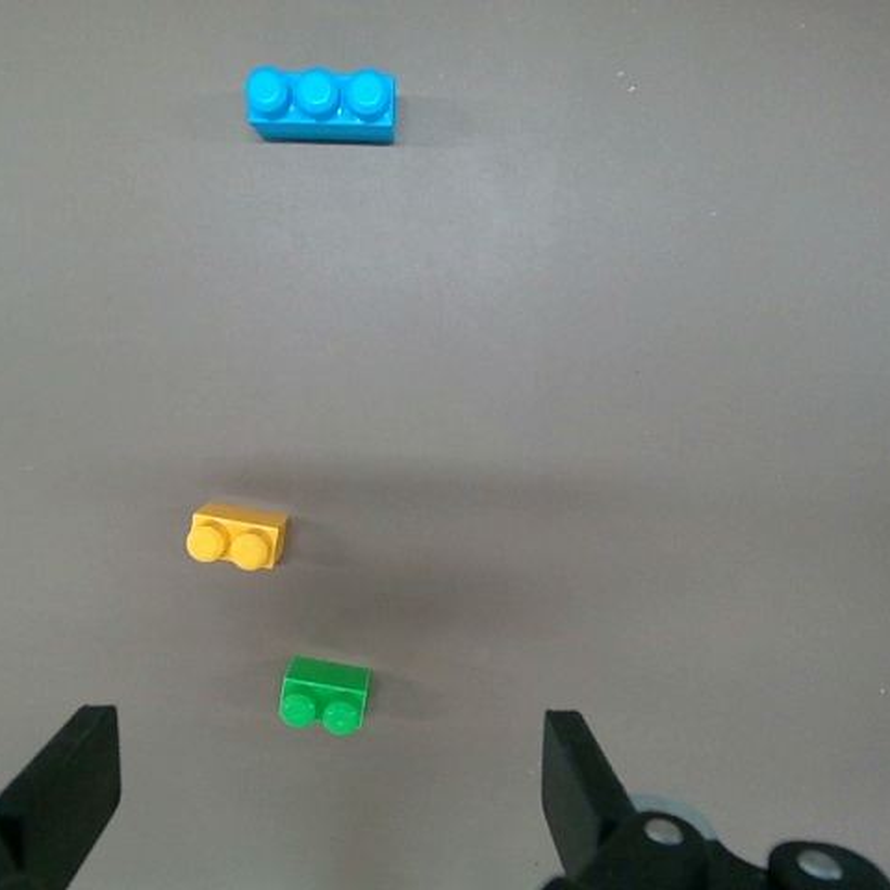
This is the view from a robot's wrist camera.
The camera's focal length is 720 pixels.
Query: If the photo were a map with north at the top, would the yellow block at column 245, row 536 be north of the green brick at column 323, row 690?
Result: Yes
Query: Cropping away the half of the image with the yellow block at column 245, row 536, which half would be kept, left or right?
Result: Right
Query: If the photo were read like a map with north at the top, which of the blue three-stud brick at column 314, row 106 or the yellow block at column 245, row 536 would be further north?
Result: The blue three-stud brick
